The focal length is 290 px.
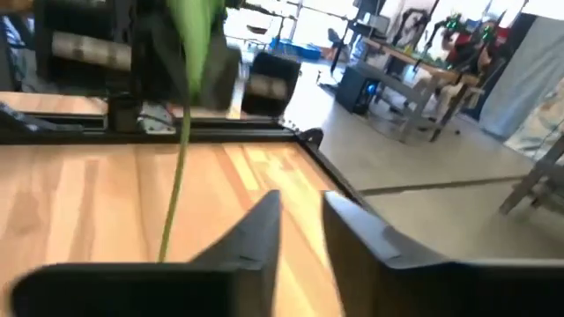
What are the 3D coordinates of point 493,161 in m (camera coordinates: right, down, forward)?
(2.519, 0.071, 3.354)

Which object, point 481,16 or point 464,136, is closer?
point 481,16

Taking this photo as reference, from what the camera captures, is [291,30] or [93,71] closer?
[93,71]

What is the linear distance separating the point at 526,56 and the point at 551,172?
263.2cm

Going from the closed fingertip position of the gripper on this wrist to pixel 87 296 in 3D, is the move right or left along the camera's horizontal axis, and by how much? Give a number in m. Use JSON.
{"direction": "left", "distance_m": 0.033}

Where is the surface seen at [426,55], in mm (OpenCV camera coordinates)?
(1627, -1122, 3170)

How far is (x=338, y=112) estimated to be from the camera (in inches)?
133.61

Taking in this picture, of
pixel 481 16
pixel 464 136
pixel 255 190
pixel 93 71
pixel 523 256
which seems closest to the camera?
pixel 93 71

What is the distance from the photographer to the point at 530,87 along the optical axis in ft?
12.453

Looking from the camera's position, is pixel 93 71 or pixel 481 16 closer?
pixel 93 71

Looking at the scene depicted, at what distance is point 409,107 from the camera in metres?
3.242

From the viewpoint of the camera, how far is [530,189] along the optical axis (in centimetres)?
224.2

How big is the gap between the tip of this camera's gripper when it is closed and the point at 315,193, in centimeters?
42.8

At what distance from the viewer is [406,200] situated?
7.123 ft

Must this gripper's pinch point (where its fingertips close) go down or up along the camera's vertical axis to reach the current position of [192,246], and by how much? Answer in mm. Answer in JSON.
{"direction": "down", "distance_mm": 97}

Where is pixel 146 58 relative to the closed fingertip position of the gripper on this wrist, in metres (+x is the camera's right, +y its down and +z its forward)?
(-0.100, -0.083, 0.081)

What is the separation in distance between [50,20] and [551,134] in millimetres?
4892

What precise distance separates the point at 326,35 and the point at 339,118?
7.728ft

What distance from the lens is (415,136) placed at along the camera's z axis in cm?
339.0

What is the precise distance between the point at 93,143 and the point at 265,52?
387 millimetres

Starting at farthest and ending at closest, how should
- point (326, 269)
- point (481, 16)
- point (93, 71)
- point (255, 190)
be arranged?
point (481, 16)
point (255, 190)
point (326, 269)
point (93, 71)

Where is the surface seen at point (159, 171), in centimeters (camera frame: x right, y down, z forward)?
(-19.8, 2.6, 46.7)

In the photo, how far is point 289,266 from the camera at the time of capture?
378mm

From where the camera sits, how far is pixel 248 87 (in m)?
0.244

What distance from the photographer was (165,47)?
0.595ft

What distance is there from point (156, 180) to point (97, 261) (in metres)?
0.154

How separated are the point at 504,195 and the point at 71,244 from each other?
329.1 cm
